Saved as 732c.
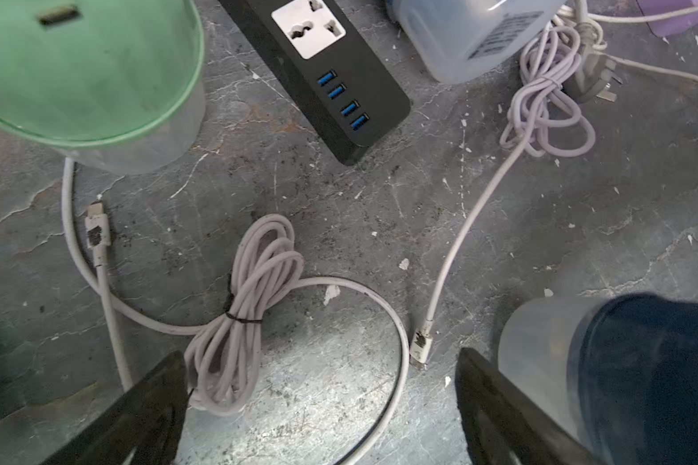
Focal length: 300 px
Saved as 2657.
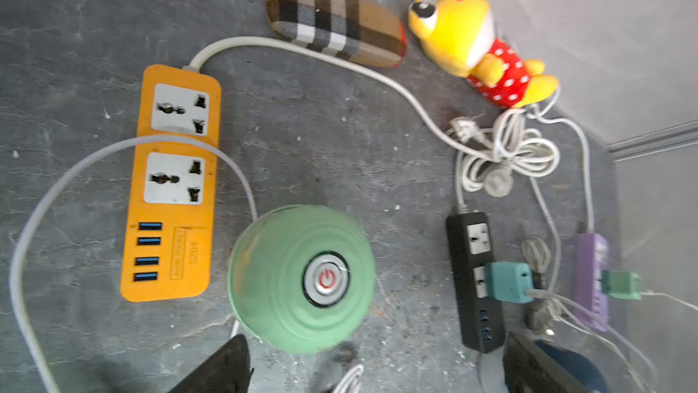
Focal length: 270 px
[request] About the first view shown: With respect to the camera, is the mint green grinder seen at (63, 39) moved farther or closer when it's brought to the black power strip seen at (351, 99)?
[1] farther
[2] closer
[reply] 1
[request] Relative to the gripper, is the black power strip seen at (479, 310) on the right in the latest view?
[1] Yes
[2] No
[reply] 1
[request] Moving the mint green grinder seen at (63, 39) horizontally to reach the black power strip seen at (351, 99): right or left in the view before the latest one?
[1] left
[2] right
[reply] 2
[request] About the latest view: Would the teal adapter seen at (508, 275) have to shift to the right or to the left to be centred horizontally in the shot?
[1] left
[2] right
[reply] 1
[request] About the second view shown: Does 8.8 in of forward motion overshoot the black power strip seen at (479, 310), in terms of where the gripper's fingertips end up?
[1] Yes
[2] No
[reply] 1
